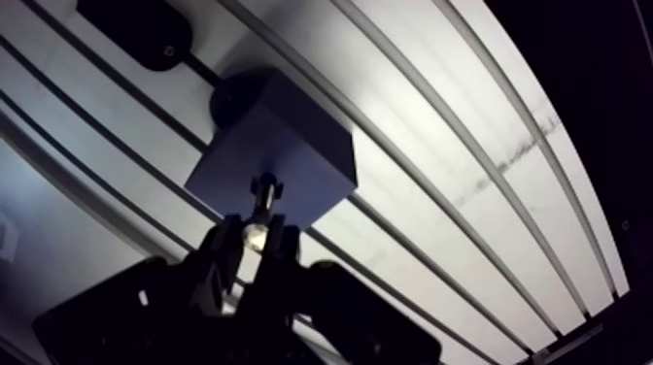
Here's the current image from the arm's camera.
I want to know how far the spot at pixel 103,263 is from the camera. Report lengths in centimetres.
The spot at pixel 103,263 sits about 34.0 centimetres away.
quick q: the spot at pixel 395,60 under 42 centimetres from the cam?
yes
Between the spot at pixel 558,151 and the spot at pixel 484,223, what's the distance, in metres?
About 0.094 metres, straight-line.
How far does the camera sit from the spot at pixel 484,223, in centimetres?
31.4 centimetres.
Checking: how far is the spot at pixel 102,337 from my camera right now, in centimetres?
The spot at pixel 102,337 sits about 9.9 centimetres away.
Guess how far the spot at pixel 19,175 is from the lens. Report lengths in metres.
The camera is 0.281 metres from the spot at pixel 19,175.
